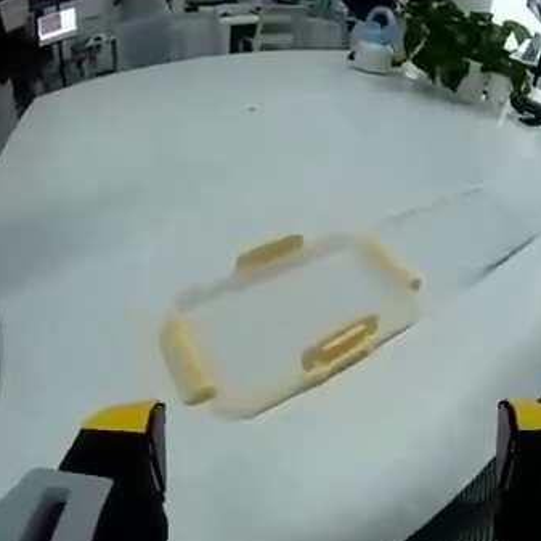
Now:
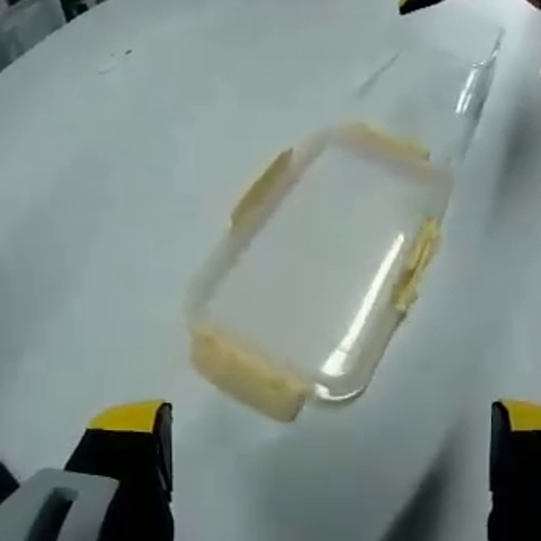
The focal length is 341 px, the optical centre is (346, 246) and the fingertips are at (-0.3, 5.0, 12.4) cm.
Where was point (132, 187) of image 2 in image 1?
[196, 209]
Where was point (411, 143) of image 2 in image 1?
[408, 271]
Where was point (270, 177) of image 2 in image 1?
[279, 248]
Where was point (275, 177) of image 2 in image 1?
[284, 250]
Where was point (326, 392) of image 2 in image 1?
[226, 403]
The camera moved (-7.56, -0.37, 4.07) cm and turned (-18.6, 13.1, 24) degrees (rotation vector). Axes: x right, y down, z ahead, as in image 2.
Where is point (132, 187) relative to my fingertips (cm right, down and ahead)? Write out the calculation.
Same point in image 1: (196, 209)
Lens distortion: too large to triangulate
Depth ≈ 22.3 cm
Right of the camera ≈ -16.5 cm
Down from the camera ≈ -4.6 cm
From the fingertips = (right, down, depth) - fingertips = (-16.5, -4.6, 22.3) - (-0.3, 5.0, 12.4) = (-16.2, -9.6, 9.9) cm
Between the fingers? no
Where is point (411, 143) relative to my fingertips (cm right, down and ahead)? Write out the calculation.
Same point in image 1: (408, 271)
Lens distortion: small
Without the rotation = (408, 271) rotated by (18.6, -13.1, -24) degrees = (313, 150)
Disparity in x = 313 - 411 = -98 px
Pixels from centre = 313 - 346 = -33 px
Depth = (focal length * move right - pixels from centre * move ahead) / disparity = (341 * (-7.56) - (-33) * 4.07) / (-98) = (-2577.96 - (-134.31)) / (-98) = -2443.65 / (-98) = 24.9 cm
Right of the camera ≈ 5.0 cm
Down from the camera ≈ -7.9 cm
From the fingertips = (right, down, depth) - fingertips = (5.0, -7.9, 24.9) - (-0.3, 5.0, 12.4) = (5.3, -12.9, 12.5) cm
Between the fingers? no
